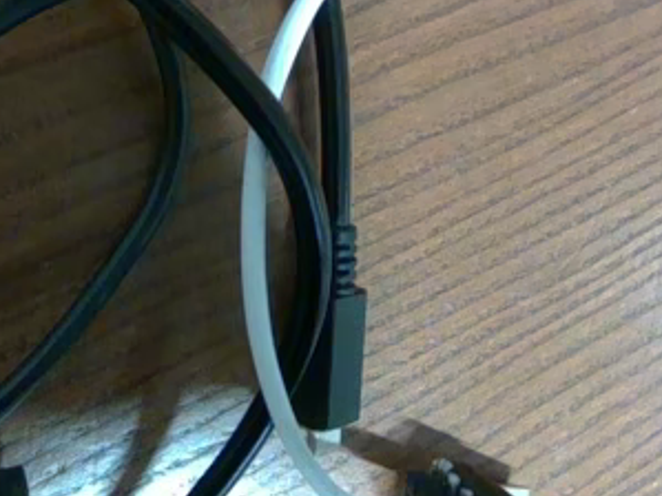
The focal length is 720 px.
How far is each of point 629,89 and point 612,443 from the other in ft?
0.225

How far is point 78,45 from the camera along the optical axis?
0.092 meters

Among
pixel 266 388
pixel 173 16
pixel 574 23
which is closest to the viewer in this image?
pixel 173 16

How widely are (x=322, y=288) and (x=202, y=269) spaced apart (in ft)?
0.059

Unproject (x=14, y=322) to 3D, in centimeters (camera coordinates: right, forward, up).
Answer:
(-4.3, 9.2, -1.0)

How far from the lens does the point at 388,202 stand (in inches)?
4.67

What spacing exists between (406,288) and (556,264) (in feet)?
0.106

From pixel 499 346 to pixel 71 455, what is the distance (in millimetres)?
76

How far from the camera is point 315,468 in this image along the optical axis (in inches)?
4.58

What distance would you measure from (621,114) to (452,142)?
37 mm

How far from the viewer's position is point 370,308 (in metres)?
0.120

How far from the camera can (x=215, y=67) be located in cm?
9.3

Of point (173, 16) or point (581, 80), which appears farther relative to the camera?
point (581, 80)

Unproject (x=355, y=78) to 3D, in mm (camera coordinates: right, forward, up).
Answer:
(3, 113, 26)

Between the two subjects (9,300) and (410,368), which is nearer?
(9,300)

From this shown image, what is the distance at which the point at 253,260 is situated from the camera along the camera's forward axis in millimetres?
108

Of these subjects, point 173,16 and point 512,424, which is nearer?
point 173,16

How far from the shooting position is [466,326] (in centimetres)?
13.0

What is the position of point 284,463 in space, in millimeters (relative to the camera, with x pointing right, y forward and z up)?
(-8, 116, -35)

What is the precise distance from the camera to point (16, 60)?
0.088 m

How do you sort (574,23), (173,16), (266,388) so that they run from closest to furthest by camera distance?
(173,16) → (266,388) → (574,23)

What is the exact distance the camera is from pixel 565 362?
14.3 centimetres
